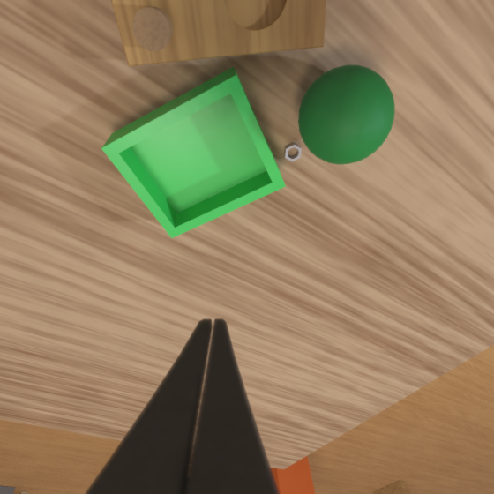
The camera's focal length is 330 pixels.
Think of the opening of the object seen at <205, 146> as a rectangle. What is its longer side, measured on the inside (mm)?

67 mm

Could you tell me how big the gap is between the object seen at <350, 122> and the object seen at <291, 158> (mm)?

10 mm

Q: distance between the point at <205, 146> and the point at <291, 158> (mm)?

53 mm

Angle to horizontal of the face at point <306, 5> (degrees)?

0°

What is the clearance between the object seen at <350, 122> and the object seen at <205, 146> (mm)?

18 mm

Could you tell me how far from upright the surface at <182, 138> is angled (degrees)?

90°

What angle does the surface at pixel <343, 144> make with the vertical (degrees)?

67°

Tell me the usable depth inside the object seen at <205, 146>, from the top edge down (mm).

17 mm

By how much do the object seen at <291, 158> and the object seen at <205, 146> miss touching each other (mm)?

6 mm

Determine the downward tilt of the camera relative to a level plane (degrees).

52°

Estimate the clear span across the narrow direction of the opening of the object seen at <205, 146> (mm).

54 mm

